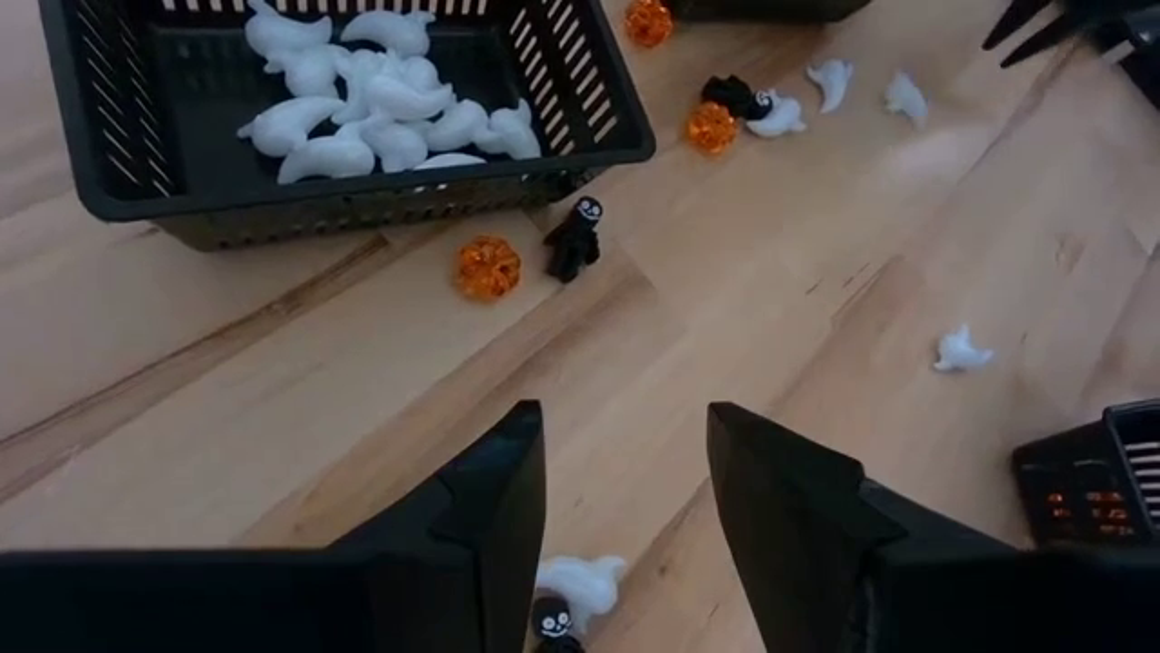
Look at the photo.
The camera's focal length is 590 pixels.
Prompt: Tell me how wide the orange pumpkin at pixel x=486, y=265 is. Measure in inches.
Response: 1 in

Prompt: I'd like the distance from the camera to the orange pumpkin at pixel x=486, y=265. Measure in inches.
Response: 8 in

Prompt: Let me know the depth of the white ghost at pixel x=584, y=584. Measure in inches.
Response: 7 in

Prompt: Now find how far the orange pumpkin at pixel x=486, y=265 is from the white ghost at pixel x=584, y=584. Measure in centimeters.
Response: 11 cm

